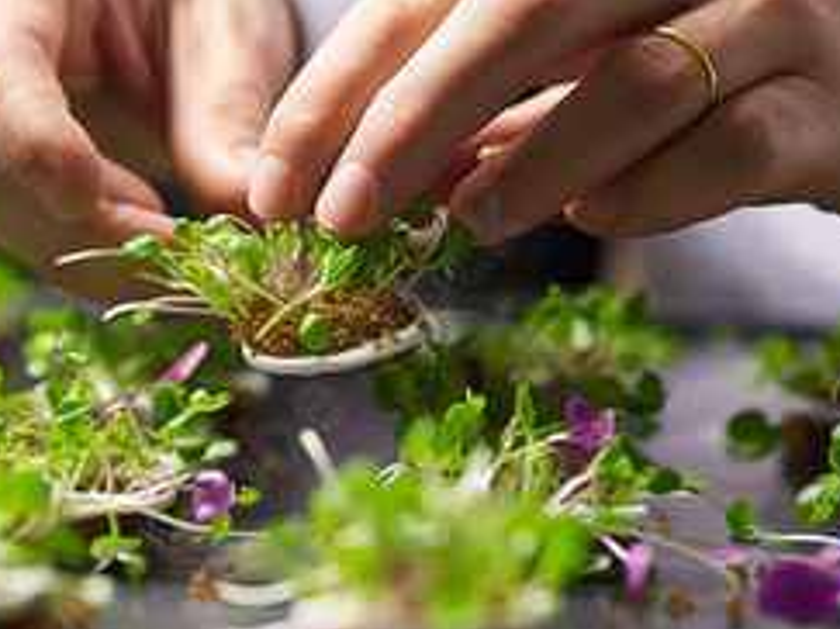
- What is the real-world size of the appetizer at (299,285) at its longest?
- ~80 mm
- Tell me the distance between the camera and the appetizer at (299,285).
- ~456 mm
